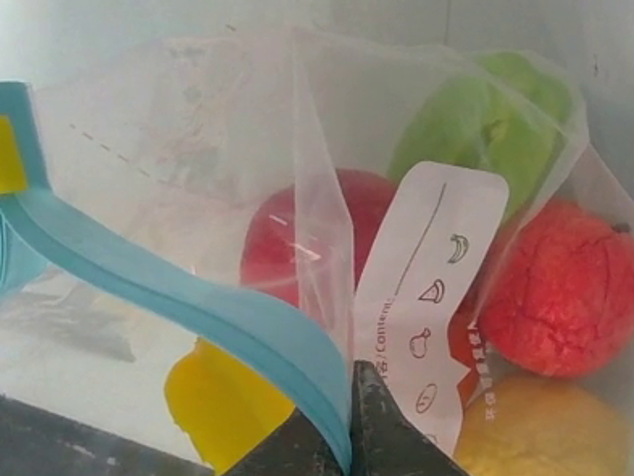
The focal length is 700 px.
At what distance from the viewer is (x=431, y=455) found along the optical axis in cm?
9.1

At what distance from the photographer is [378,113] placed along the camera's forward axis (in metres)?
0.336

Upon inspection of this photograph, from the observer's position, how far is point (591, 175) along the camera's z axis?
0.292 metres

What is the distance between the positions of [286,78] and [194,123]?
0.061m

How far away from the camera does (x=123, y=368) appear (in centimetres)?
42.2

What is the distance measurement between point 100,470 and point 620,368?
12.30 inches

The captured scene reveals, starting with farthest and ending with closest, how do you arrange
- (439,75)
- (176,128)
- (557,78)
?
(176,128) → (439,75) → (557,78)

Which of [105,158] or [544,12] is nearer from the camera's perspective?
[544,12]

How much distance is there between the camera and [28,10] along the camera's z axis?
0.450 metres

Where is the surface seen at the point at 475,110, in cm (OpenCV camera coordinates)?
(6.2, -4.9, 27.3)

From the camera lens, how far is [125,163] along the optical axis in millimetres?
403

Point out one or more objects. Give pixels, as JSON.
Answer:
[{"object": "light blue zipper strip", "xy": [196, 312]}]

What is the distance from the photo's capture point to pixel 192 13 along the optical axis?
0.391 metres

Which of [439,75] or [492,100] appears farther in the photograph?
[439,75]

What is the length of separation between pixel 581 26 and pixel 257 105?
16.3cm

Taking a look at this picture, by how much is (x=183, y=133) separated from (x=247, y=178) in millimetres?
48

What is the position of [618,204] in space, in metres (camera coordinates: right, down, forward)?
(0.127, -0.014, 0.288)

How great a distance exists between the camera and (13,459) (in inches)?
18.31
